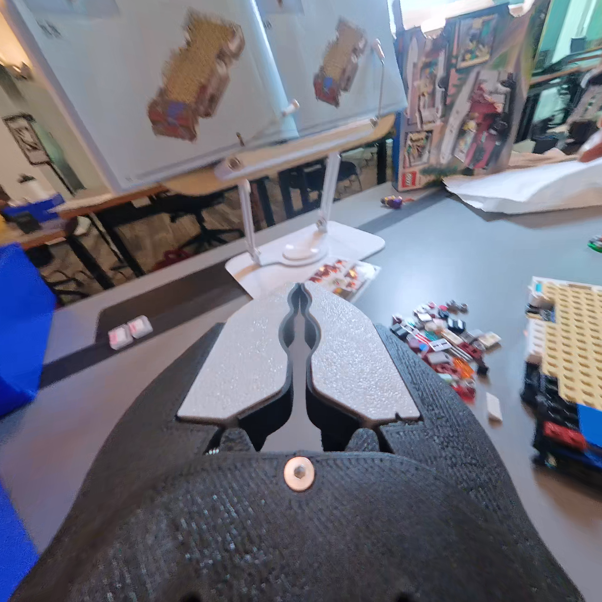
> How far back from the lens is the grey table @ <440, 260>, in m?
0.333
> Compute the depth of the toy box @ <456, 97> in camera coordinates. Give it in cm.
46.8
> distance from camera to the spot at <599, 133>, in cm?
18.6
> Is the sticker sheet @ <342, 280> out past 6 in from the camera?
yes
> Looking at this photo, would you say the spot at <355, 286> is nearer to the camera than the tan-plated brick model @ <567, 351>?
no
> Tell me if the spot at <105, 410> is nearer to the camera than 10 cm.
no
